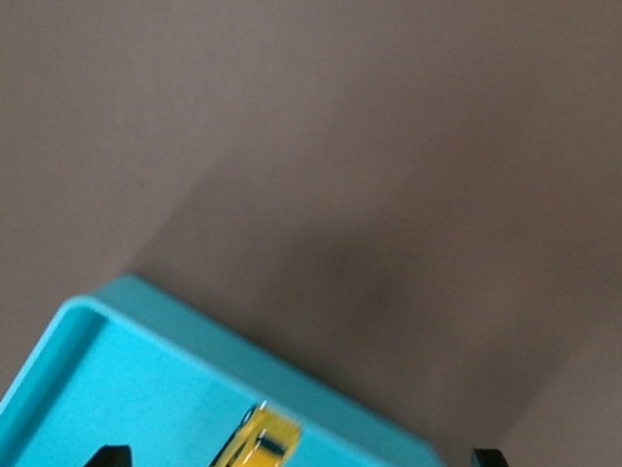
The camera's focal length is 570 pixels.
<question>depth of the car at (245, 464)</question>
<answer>16.5 in</answer>
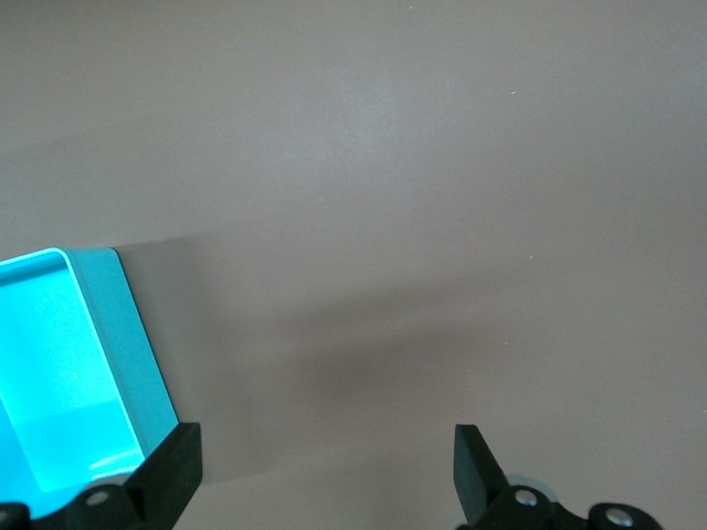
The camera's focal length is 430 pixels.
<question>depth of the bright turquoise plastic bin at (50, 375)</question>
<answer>22.3 in</answer>
